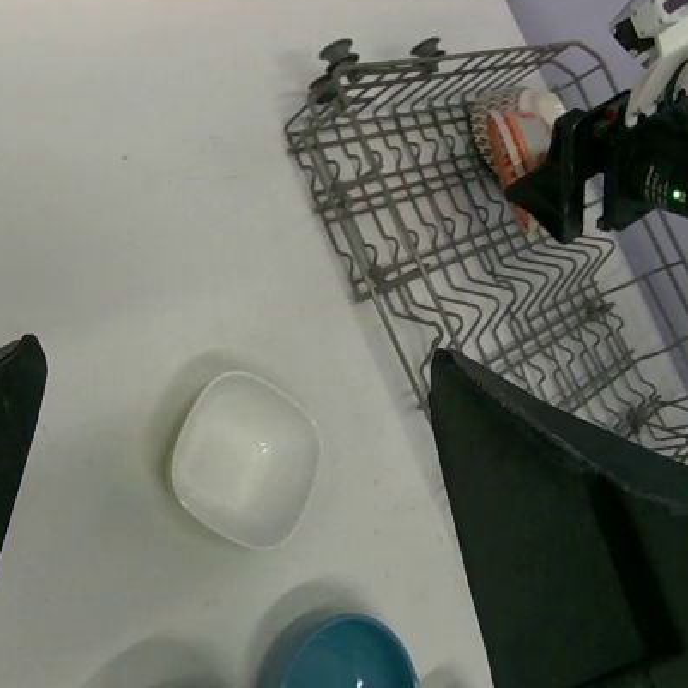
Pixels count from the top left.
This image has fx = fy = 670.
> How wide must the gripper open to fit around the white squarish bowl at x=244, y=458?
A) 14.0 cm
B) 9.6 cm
B
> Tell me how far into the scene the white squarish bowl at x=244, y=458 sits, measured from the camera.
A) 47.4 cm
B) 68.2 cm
A
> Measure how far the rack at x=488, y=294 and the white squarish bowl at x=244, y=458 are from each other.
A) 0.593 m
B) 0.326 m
B
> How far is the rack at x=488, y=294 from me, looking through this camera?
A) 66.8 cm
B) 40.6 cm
A
